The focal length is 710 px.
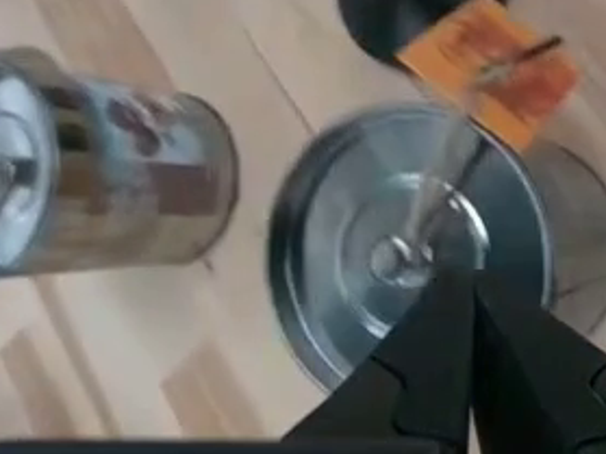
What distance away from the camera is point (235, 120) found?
0.989ft

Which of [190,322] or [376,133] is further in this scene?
[190,322]

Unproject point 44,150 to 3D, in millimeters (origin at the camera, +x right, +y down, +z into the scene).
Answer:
(-81, -25, 238)

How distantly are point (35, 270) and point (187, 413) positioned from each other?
10.2 centimetres

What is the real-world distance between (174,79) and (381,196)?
18.1 centimetres

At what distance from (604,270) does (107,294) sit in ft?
0.751

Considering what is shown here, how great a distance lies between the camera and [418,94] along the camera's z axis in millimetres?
253

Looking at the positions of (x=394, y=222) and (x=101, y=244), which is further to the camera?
(x=101, y=244)

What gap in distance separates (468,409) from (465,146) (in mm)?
96

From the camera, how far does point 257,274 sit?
296 millimetres

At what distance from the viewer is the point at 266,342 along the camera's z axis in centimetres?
29.4

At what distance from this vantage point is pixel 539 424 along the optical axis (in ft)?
0.212

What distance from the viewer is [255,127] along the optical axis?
0.971ft

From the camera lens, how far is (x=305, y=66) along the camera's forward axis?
28.1cm

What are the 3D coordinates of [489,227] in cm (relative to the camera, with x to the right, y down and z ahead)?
(4.2, 0.0, 15.6)

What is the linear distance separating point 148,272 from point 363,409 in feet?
0.906

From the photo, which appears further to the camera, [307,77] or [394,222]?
[307,77]

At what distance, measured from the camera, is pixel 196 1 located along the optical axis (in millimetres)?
313

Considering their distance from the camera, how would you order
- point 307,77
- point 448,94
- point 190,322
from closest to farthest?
point 448,94 < point 307,77 < point 190,322

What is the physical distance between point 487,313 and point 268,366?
0.216 metres

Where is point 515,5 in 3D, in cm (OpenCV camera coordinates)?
(7.3, -7.6, 23.1)

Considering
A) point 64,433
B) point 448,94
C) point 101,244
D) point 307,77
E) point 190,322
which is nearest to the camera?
point 448,94

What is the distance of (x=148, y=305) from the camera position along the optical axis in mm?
331
